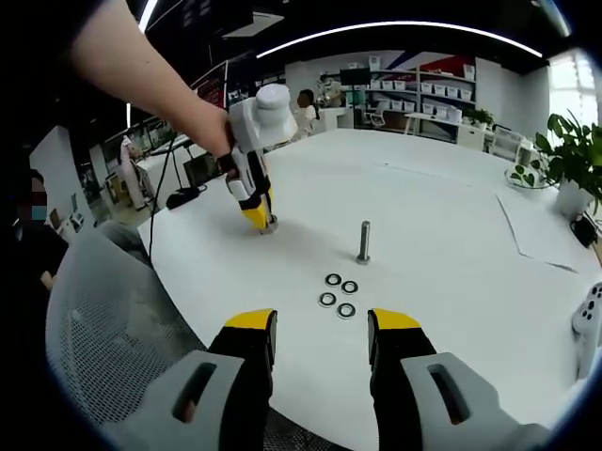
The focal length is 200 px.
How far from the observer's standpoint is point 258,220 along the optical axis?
0.289 meters

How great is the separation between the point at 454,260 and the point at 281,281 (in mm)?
237

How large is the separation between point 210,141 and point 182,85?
92mm

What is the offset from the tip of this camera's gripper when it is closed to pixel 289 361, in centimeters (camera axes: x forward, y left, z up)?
(2.5, 3.5, -7.2)

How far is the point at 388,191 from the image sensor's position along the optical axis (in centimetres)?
40.2

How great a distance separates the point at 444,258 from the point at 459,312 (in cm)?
8.7

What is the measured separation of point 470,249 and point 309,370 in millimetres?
274

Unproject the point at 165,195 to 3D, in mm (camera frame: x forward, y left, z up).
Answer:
(1769, 1700, 326)

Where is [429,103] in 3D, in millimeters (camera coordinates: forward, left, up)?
(3390, -2629, 2784)

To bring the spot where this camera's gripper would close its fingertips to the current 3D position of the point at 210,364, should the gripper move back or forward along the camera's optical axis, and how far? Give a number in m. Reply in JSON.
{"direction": "back", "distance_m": 0.076}

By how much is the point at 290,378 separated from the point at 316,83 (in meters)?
6.012

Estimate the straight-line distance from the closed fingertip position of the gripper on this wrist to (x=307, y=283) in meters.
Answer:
0.108

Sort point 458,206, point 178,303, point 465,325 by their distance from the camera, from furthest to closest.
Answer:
point 458,206 → point 178,303 → point 465,325

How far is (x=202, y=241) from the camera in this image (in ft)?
1.073

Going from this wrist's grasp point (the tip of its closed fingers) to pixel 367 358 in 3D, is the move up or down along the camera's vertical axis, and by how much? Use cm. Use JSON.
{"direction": "down", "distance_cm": 6.7}

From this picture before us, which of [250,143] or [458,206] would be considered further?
[458,206]

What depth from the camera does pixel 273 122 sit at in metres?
0.202

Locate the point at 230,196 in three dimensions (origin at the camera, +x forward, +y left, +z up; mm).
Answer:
(471, 214, 71)

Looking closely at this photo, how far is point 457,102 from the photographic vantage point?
9.597ft

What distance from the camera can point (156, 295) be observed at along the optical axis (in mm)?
224

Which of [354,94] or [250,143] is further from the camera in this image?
[354,94]

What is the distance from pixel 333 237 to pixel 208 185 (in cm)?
49.0

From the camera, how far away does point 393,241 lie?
0.274m

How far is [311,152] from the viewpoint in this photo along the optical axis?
28.27 inches

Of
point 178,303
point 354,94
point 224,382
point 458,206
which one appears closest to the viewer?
point 224,382

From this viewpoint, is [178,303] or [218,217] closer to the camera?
[178,303]

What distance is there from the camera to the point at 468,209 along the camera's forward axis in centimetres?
31.6
